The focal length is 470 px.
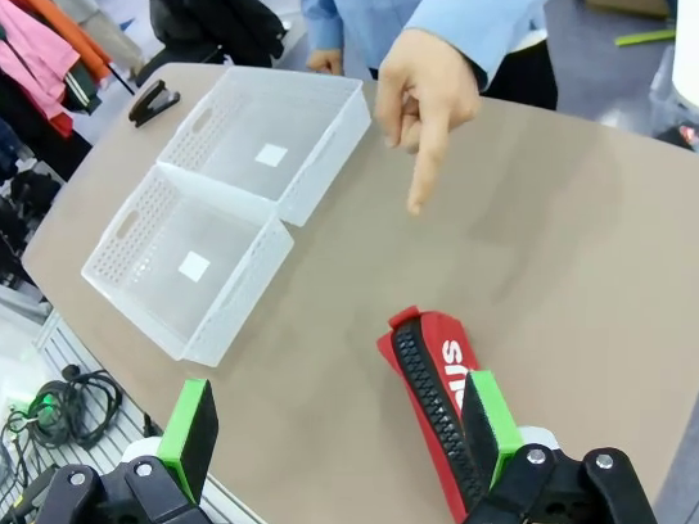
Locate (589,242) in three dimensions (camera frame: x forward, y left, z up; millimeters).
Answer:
(457, -258, 21)

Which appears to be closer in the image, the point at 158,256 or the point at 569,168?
the point at 569,168

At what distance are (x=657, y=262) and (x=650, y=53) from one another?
1758 mm

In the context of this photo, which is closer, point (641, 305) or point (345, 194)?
point (641, 305)

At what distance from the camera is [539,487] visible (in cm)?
8.6

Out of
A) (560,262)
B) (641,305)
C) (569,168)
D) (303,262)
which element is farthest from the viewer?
(303,262)

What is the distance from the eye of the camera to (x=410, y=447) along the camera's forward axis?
1.421ft

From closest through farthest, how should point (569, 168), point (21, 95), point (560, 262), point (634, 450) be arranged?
point (634, 450) → point (560, 262) → point (569, 168) → point (21, 95)

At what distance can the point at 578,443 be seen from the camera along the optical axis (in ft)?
1.23

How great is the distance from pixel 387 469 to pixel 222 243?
389 mm

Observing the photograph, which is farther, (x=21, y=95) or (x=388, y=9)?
(x=21, y=95)

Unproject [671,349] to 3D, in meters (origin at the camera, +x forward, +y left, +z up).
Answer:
(0.373, -0.313, -0.086)

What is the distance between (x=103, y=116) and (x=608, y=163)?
122.04 inches

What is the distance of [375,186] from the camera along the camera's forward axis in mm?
597

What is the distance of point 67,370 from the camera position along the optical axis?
32.13 inches

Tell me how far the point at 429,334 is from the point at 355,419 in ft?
0.47

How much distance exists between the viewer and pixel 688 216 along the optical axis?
1.377 ft

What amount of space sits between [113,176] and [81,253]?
181mm

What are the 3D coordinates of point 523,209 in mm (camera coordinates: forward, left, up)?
(504, -198, 58)

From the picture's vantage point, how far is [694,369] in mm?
355

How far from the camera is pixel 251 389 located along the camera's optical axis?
52.8 centimetres

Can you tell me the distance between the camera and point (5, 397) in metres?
0.76
